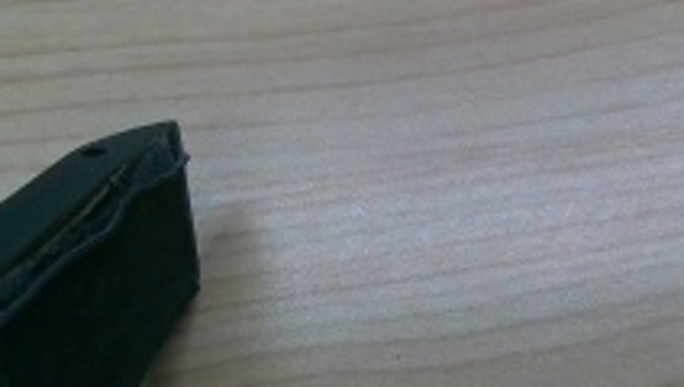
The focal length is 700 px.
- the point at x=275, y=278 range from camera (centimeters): 10.2
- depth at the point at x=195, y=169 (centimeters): 11.0
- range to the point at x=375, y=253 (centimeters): 10.1
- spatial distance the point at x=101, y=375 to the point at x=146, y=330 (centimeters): 0.8
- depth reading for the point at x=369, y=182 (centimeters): 10.5
